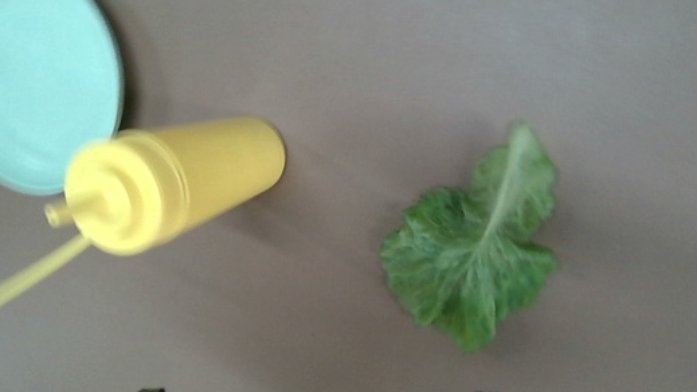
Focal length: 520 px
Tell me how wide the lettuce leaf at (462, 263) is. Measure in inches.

around 5.5 in

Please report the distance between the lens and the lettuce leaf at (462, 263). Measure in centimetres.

around 38.2 cm

